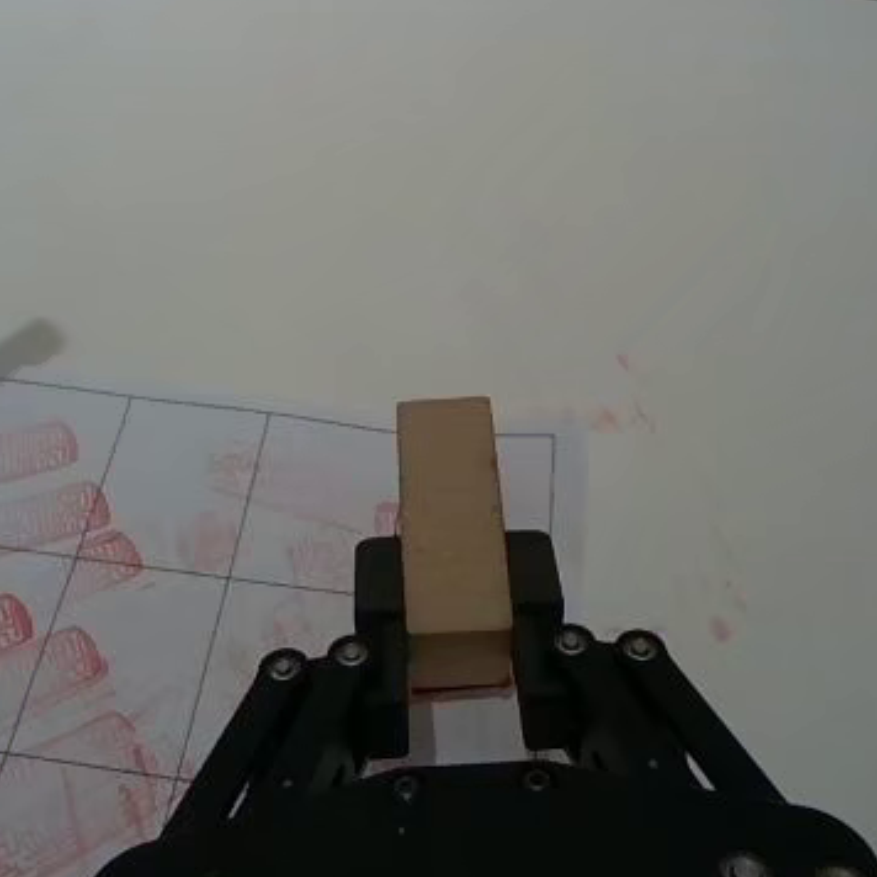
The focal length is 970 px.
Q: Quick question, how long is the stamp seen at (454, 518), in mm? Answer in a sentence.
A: In real life, the stamp seen at (454, 518) is about 48 millimetres long.
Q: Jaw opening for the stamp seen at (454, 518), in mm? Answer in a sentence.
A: Width-wise, the stamp seen at (454, 518) comes in at 17 millimetres.
